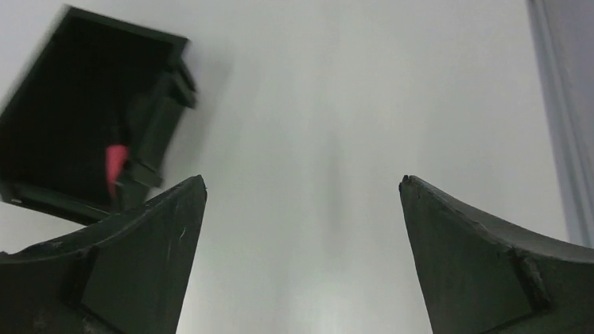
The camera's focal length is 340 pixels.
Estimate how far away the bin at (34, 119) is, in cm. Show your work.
True size ≈ 18.5 cm
Edge pixels: (48, 213), (133, 24)
Size in the image = sqrt((133 - 48)^2 + (213 - 24)^2) = 207 px
Distance from the camera = focal length * true size / size in the image = 340 * 18.5 / 207 = 30.4 cm
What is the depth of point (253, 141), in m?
0.37
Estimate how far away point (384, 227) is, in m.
0.34
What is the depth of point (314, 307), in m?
0.32
